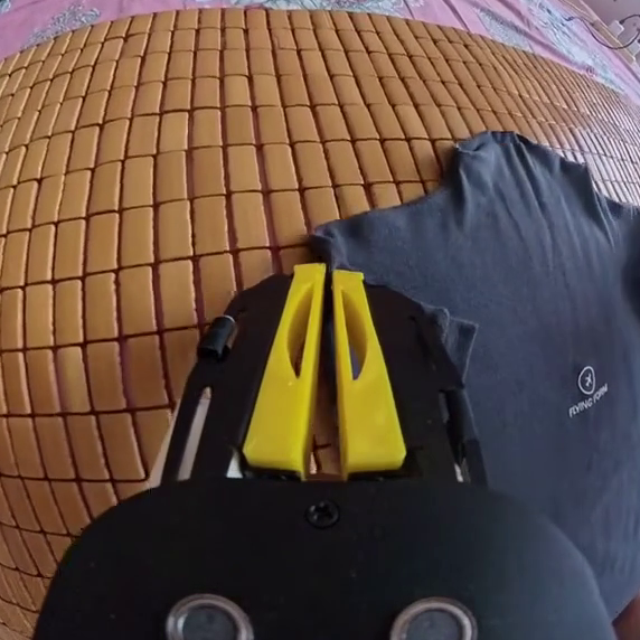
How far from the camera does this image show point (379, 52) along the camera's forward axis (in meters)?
0.26

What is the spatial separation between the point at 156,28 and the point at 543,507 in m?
0.61

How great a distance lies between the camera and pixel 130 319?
0.18m

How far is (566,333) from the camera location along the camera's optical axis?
25.0 cm

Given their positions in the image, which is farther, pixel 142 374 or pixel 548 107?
pixel 548 107

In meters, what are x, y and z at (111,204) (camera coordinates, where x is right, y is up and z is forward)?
(-0.151, 0.077, 0.188)

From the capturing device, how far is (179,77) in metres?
0.21

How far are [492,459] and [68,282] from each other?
33.4 centimetres

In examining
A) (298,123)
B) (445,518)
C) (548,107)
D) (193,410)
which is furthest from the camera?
(548,107)

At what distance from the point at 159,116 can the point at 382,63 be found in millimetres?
236

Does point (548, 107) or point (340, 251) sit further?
point (548, 107)

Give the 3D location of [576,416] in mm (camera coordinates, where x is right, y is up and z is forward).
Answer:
(244, -105, 240)

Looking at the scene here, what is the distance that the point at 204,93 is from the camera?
0.710 ft

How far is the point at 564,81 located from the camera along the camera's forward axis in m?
0.34

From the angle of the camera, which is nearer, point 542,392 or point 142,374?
point 142,374

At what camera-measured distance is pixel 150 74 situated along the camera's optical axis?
0.21 meters

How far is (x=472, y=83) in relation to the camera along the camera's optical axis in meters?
0.28

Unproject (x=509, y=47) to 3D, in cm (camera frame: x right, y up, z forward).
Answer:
(30.8, 42.4, 32.2)

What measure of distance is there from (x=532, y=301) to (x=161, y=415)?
0.30 metres

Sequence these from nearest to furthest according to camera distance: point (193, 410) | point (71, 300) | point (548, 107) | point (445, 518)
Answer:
point (445, 518), point (193, 410), point (71, 300), point (548, 107)

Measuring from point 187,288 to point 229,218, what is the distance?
2.21 inches

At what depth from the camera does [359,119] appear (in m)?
0.24

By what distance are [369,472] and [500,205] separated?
0.904 feet
